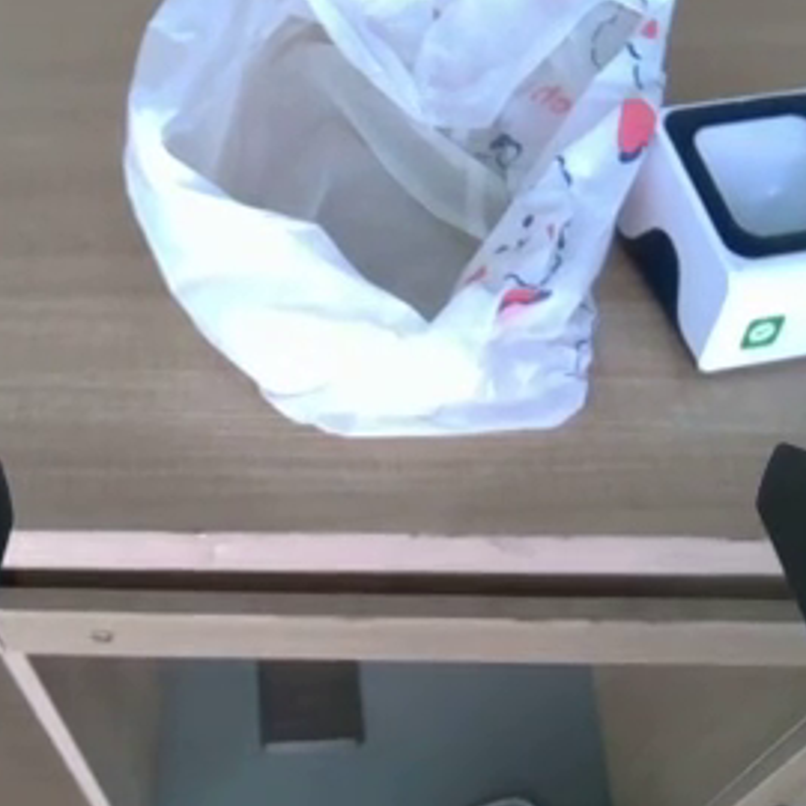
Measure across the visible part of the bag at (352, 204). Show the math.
Physical span ≈ 21.2 cm
Opposite edges: (132, 204), (619, 204)
Span in pixels = 619 − 132 = 487 px
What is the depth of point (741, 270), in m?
0.408
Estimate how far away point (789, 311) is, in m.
0.427
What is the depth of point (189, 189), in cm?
39.2
